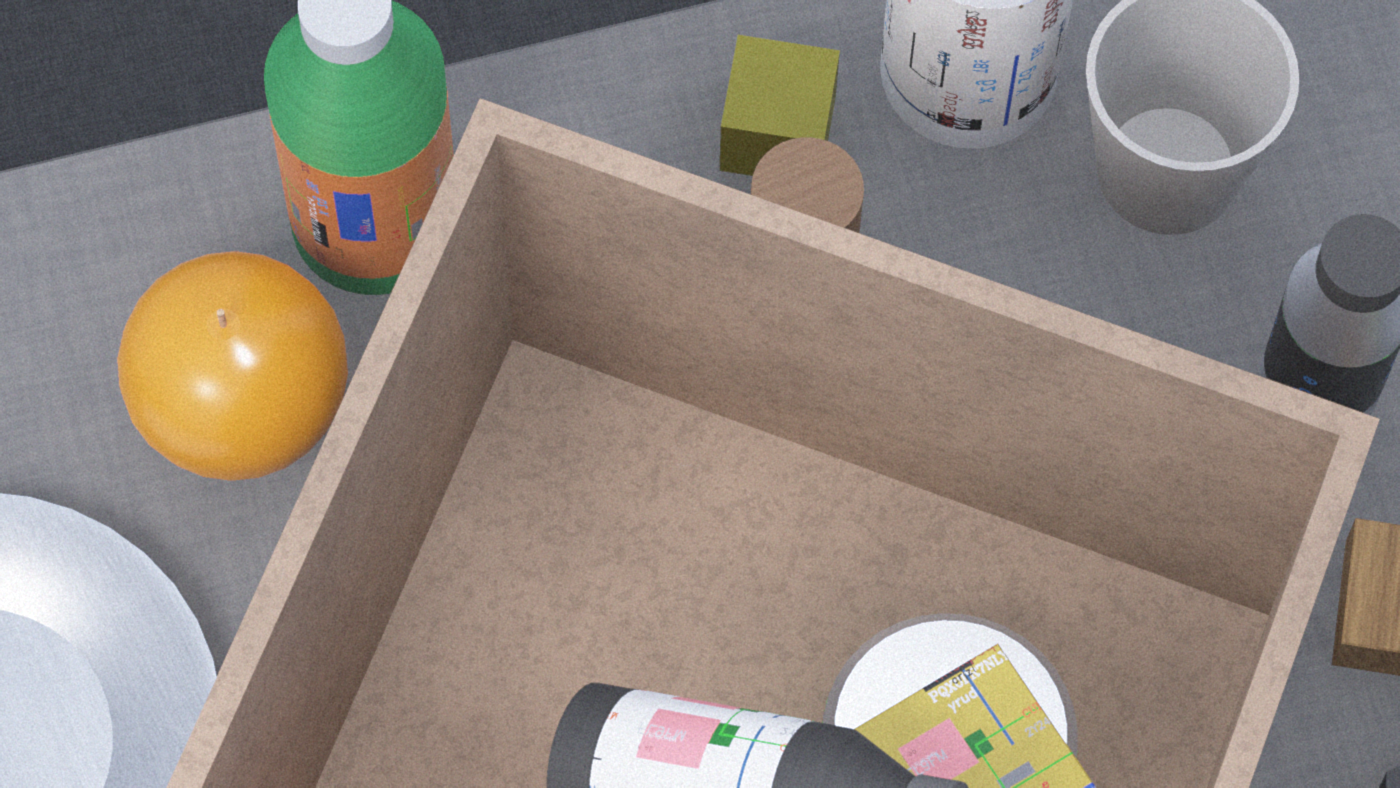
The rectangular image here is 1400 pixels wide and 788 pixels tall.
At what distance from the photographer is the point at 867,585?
1.488m

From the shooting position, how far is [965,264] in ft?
5.046

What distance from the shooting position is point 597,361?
4.953 feet

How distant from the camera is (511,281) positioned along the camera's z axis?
4.834 feet

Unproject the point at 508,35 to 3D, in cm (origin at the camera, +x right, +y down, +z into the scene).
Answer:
(-11.2, -21.0, 252.8)

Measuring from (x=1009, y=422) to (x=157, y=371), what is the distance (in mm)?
286

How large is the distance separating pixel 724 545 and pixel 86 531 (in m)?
0.219

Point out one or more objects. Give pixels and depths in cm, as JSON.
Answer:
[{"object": "cup", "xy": [1185, 106], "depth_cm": 155.5}]

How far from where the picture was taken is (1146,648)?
148.1 cm

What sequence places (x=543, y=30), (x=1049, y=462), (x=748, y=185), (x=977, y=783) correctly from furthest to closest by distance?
1. (x=543, y=30)
2. (x=748, y=185)
3. (x=1049, y=462)
4. (x=977, y=783)

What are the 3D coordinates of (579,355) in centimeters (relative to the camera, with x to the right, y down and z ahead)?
(-4.2, -1.3, 151.1)

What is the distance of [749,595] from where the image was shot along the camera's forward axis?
1487 mm

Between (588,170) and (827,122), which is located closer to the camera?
(588,170)

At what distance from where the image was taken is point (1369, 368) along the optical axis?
1458mm

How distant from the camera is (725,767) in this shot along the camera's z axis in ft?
4.263

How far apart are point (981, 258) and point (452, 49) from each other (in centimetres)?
102.7

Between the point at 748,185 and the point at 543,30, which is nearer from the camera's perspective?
the point at 748,185

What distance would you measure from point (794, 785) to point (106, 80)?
1316mm
